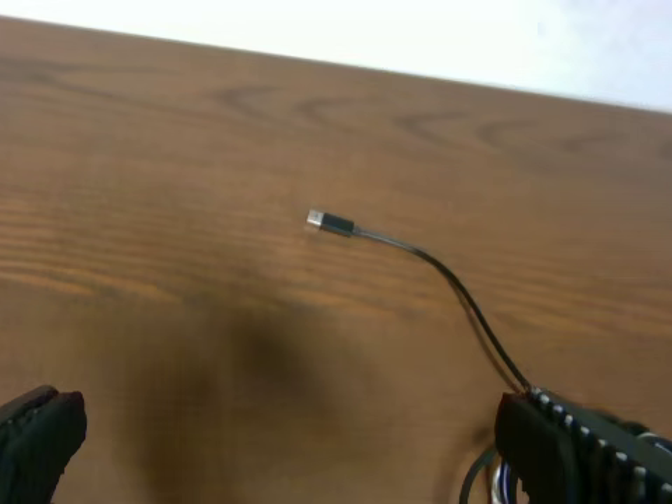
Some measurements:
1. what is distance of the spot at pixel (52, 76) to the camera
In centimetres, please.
The spot at pixel (52, 76) sits about 43.1 centimetres away.
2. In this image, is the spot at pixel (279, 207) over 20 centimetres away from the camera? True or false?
True
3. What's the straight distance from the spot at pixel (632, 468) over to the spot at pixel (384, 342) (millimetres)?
269 millimetres
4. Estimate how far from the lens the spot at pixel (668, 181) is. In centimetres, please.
Maybe 54.8 centimetres.
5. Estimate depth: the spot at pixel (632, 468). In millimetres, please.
Depth: 67 millimetres.
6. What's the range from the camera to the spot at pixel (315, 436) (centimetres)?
It's roughly 28.2 centimetres from the lens.
